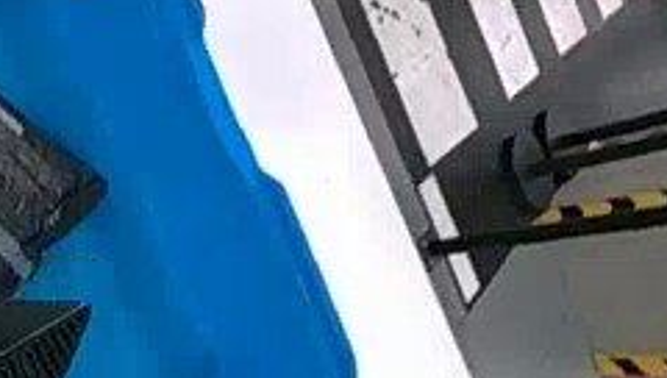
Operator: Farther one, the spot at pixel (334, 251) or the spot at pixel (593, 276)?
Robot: spot at pixel (593, 276)
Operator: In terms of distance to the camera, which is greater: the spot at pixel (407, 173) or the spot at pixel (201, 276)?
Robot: spot at pixel (407, 173)
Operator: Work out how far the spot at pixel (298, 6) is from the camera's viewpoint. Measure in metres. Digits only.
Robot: 0.44
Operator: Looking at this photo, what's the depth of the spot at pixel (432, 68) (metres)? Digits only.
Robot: 2.06
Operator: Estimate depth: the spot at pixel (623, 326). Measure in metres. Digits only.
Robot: 2.39
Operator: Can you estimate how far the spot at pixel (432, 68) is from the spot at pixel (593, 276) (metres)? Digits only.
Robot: 1.05
